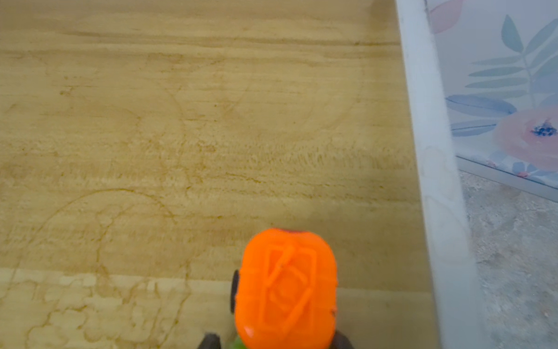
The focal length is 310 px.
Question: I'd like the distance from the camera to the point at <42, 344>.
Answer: 4.1 in

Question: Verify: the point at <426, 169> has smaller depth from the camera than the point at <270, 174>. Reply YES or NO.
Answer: YES

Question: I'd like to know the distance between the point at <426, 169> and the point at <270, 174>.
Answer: 2.3 in

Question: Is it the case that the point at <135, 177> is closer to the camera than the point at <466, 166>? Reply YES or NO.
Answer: YES

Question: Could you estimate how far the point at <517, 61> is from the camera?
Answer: 13.9 in

